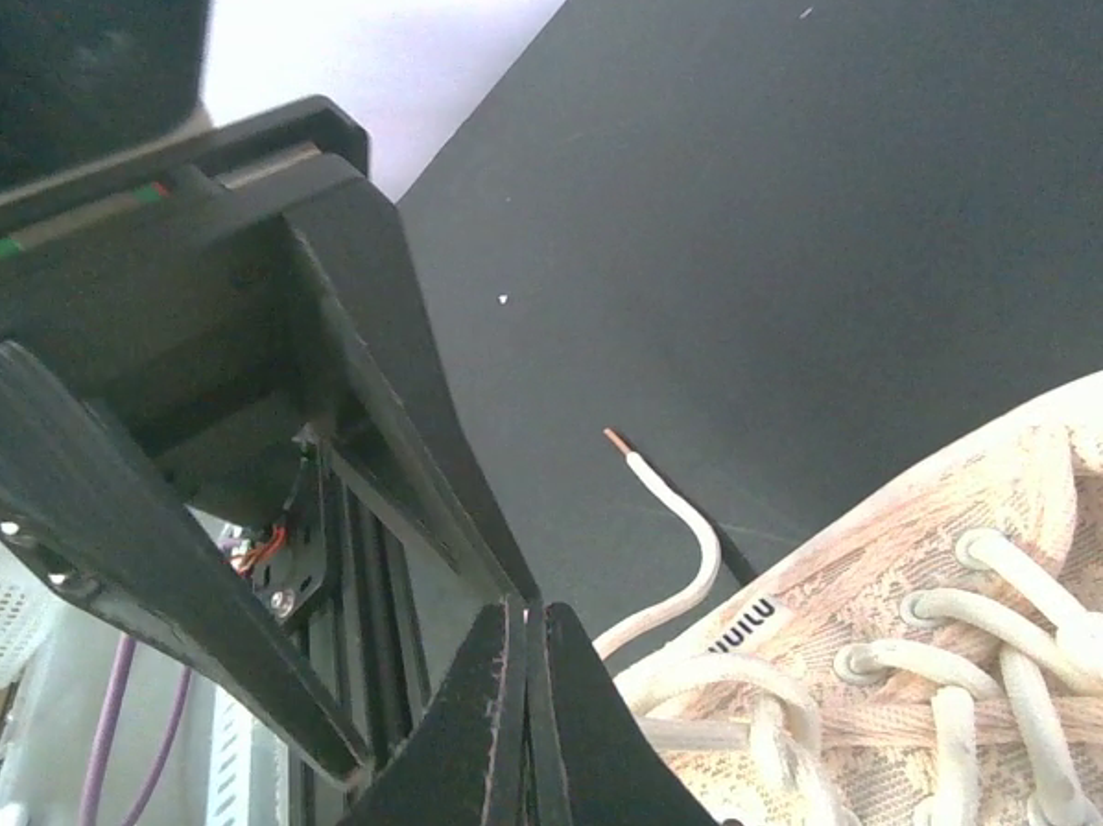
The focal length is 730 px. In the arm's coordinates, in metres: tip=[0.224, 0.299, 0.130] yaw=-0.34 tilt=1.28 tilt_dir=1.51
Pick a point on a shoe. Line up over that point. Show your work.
Shoe: pixel (904, 681)
Spot straight below the gripper: (744, 734)
Error right in the image ≈ 0.025 m
Error up in the image ≈ 0.007 m
Image right, in the arm's axes = (cos(yaw), sin(yaw)) = (cos(-0.34), sin(-0.34)) = (0.943, -0.333)
Image up, in the arm's axes = (-sin(yaw), cos(yaw)) = (0.333, 0.943)
Move = error right × image right + error up × image up = 0.025 × (0.943, -0.333) + 0.007 × (0.333, 0.943) = (0.026, -0.002) m
Goal = tip + move = (0.224, 0.299) + (0.026, -0.002) = (0.250, 0.297) m
Length of the move = √(0.026² + (-0.002)²) = 0.026 m
Lined up before moving (within 0.02 m)? 0.026 ≥ 0.02, so no
